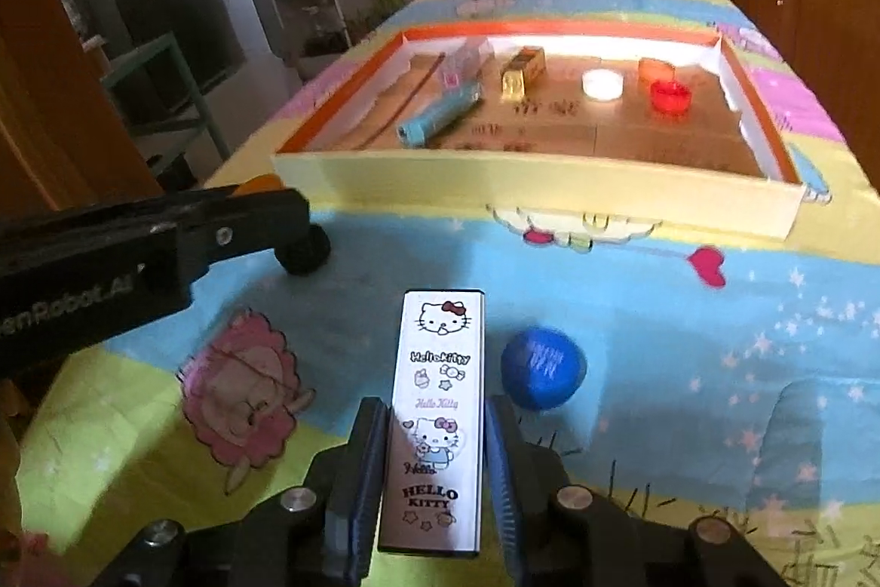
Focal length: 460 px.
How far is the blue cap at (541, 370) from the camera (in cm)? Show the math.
True span ≈ 3.1 cm
Endpoints: (510, 339), (570, 399)
Span in the image = √((570 − 510)² + (399 − 339)²) = 85 px
Depth = focal length × true span ÷ span in the image = 460 × 3.1 ÷ 85 = 16.8 cm
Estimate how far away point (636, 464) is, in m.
0.142
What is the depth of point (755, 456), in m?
0.130
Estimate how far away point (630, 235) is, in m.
0.211
